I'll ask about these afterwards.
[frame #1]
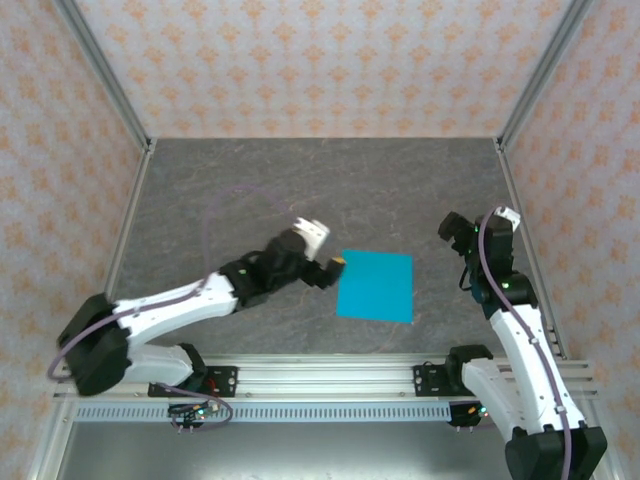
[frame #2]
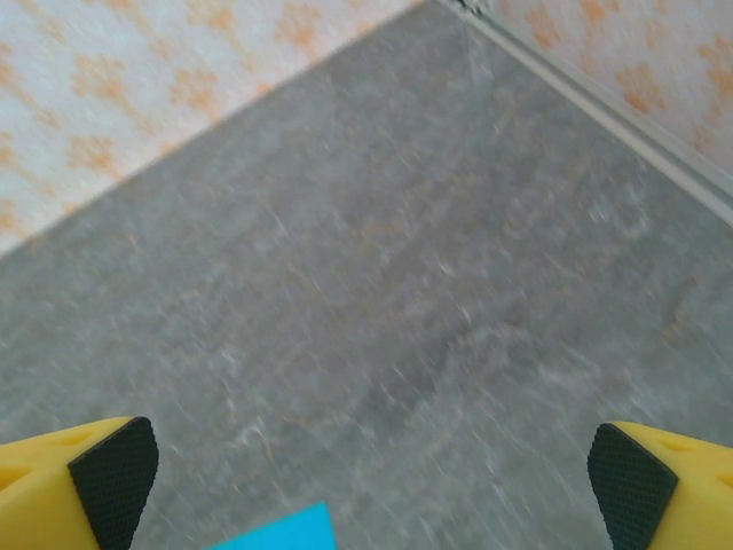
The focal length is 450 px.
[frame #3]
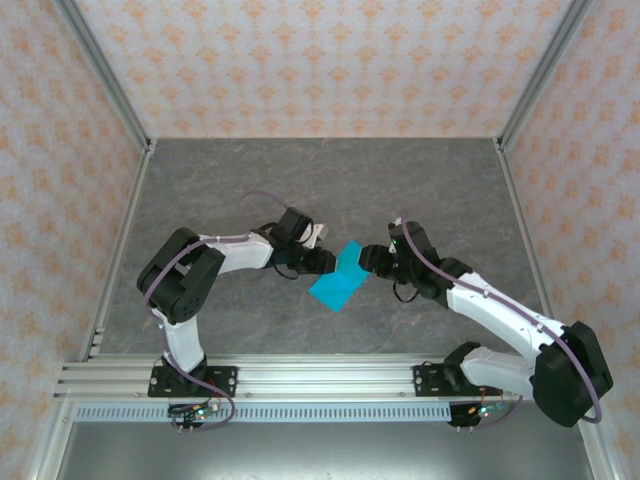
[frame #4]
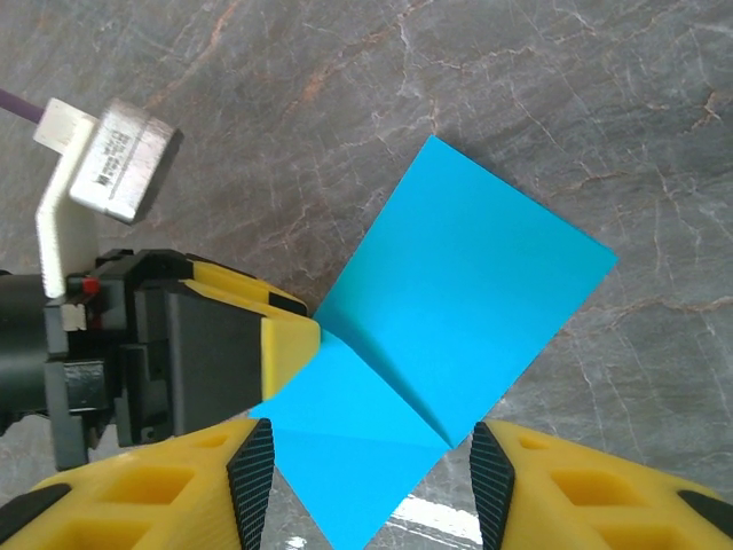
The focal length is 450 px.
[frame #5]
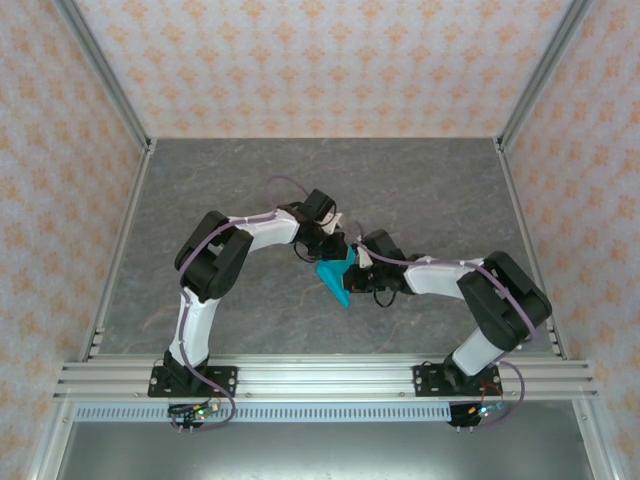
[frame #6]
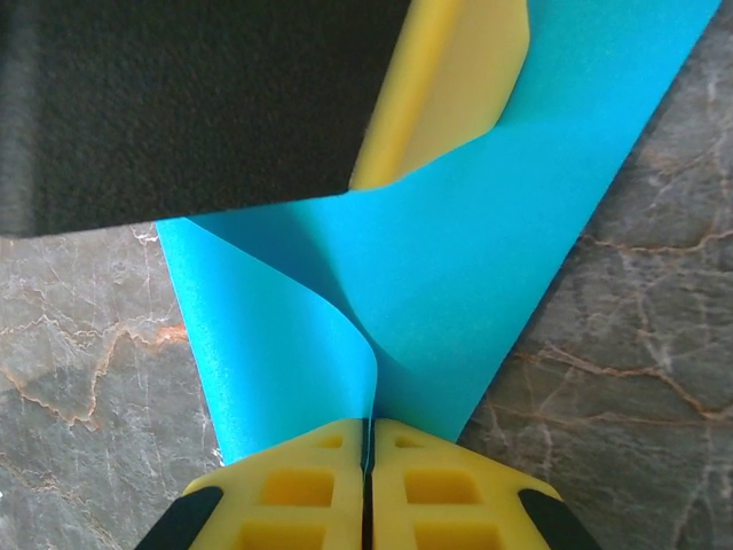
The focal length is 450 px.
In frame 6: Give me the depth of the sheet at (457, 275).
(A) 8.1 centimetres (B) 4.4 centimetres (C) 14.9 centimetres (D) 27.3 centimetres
A
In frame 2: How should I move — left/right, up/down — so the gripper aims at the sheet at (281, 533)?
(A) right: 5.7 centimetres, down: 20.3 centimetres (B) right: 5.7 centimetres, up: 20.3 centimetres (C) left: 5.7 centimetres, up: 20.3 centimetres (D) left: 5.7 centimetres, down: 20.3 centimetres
D
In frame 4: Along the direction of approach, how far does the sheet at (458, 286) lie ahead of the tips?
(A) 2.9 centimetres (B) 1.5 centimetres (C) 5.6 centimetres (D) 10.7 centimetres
D
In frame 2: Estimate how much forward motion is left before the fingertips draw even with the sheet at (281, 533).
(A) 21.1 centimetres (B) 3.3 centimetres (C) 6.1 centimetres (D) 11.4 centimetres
D
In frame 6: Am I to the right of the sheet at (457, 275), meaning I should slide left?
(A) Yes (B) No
B
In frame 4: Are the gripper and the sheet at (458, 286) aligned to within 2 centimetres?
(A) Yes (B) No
B
